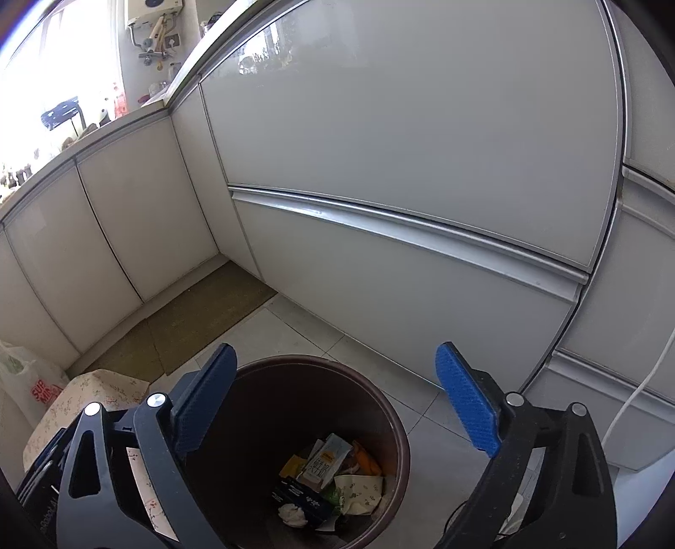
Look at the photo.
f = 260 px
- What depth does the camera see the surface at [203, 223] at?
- 94.3 centimeters
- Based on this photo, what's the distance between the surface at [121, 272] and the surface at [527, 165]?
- 113.4 centimeters
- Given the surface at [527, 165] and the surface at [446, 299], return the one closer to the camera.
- The surface at [527, 165]
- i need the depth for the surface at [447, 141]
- 20.3 centimeters
